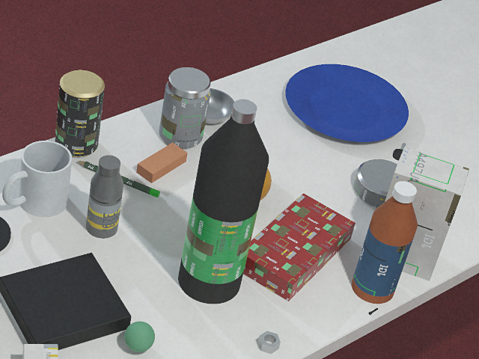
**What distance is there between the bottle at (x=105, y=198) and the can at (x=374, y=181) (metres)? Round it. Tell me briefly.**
Estimated: 0.4 m.

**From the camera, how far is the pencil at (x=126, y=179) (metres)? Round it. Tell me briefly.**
1.9 m.

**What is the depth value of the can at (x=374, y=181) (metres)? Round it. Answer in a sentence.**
Its depth is about 1.9 m.

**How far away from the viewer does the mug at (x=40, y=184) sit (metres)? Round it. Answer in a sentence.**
That's 1.7 m.

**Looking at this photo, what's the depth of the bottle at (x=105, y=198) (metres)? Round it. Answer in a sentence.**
It's roughly 1.7 m from the lens.

